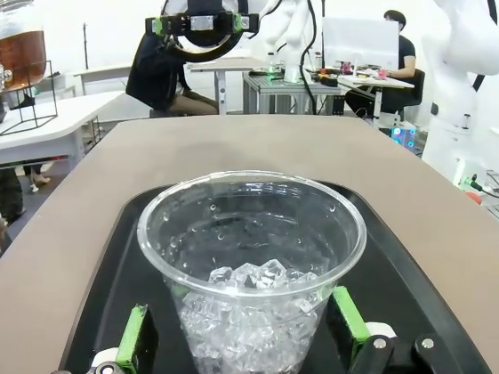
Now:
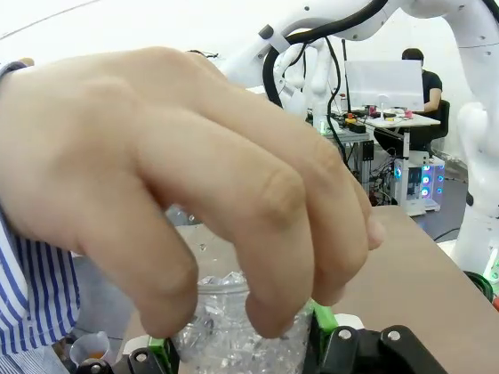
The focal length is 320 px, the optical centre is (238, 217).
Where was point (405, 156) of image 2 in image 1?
[375, 115]
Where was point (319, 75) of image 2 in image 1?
[295, 25]
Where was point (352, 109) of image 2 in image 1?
[326, 67]
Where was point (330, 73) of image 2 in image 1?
[306, 25]
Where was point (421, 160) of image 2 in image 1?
[391, 122]
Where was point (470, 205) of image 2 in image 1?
[435, 114]
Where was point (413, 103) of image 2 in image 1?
[387, 63]
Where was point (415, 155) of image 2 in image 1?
[386, 117]
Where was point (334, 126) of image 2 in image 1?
[306, 77]
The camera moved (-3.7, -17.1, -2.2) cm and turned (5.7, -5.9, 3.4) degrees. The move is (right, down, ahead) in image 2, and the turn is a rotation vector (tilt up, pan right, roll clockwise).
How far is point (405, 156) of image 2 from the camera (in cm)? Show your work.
In image 1: (375, 115)
Lens distortion: too large to triangulate
Estimated depth ≈ 232.8 cm
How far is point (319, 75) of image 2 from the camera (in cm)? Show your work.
In image 1: (295, 25)
Lens distortion: too large to triangulate
Estimated depth ≈ 203.6 cm
